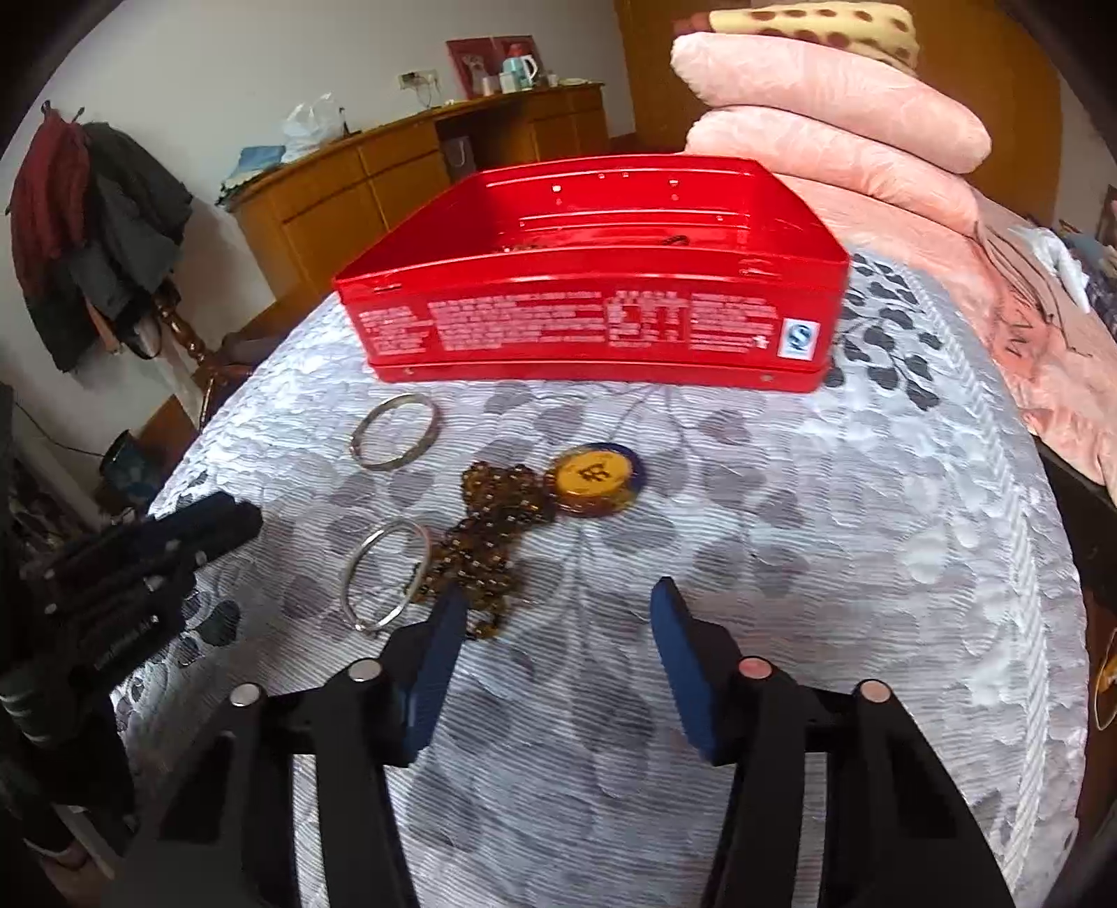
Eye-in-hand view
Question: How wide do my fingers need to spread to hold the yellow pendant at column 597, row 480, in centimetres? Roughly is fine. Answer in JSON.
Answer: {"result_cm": 4}

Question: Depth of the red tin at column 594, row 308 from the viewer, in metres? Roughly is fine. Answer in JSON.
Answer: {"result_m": 0.17}

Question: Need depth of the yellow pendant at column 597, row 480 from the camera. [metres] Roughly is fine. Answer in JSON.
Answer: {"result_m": 0.16}

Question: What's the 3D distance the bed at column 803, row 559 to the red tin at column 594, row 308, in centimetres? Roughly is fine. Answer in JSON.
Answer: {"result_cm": 13}

